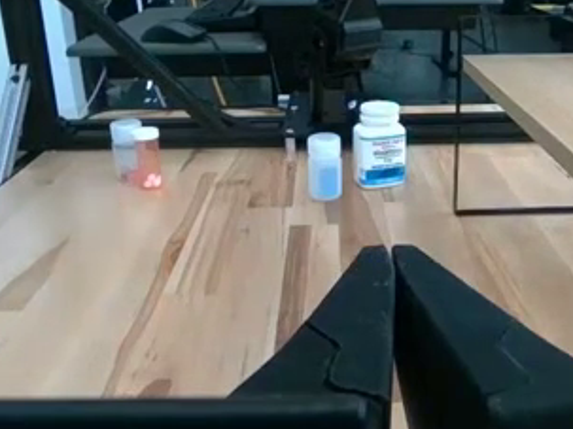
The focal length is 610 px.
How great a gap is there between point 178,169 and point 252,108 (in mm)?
234

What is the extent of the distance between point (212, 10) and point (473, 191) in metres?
0.859

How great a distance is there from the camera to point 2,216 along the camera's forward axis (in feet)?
1.955

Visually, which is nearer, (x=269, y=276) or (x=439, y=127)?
(x=269, y=276)

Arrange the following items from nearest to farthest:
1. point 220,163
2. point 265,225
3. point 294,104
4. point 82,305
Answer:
1. point 82,305
2. point 265,225
3. point 220,163
4. point 294,104

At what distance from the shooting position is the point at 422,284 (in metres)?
0.086

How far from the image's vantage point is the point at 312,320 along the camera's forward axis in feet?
0.251

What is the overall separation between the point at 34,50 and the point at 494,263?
0.567 metres

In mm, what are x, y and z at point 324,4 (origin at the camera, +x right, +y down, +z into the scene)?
(44, -239, 676)

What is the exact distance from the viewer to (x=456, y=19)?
1053 mm

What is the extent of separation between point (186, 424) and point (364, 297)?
0.049 meters

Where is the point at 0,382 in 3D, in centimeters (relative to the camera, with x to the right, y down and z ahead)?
(-16.6, 9.7, 37.9)

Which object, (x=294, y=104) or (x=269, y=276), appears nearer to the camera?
(x=269, y=276)

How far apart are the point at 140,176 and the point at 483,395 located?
612 millimetres

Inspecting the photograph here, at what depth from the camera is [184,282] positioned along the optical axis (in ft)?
1.551

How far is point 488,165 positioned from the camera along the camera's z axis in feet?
2.166

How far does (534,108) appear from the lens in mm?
349

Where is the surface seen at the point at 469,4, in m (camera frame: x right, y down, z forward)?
(0.325, -0.371, 1.030)

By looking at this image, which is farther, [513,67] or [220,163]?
[220,163]

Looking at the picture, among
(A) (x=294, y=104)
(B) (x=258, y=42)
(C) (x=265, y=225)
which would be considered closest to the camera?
(C) (x=265, y=225)

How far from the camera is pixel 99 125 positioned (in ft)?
2.602

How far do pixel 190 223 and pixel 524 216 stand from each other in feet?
0.997

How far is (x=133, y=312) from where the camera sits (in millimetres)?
440
